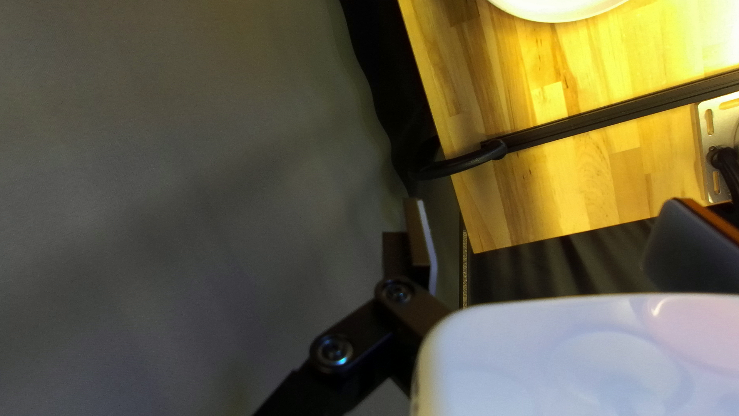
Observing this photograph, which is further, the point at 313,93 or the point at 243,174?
the point at 313,93

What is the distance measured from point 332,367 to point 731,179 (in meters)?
0.543

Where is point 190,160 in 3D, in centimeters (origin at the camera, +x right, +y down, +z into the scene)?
(-11.8, -3.3, 27.5)

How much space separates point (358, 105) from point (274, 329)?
27.4 cm

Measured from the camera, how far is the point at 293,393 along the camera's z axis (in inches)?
3.45

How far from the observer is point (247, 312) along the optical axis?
0.940 ft

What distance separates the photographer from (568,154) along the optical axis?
0.483 meters

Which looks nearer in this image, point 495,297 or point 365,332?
point 365,332

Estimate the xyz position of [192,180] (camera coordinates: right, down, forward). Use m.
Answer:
(-0.115, -0.020, 0.272)

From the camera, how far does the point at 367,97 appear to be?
19.35 inches

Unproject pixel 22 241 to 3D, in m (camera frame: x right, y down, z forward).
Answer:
(-0.158, 0.015, 0.190)

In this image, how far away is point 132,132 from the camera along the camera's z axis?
0.803ft

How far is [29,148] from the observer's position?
200 millimetres

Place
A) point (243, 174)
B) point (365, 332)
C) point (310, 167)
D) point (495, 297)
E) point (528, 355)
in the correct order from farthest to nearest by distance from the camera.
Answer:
point (495, 297) → point (310, 167) → point (243, 174) → point (365, 332) → point (528, 355)

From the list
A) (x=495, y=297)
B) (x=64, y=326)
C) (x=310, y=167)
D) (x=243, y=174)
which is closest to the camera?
(x=64, y=326)

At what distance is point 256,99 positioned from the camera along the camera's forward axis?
0.339 meters

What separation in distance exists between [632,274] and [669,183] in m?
0.114

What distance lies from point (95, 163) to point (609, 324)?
9.71 inches

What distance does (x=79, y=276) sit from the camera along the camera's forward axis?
0.206m

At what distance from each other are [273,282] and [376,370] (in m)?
0.225

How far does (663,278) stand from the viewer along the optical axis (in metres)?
0.141

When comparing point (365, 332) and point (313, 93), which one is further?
point (313, 93)

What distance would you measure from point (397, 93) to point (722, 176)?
1.226 feet
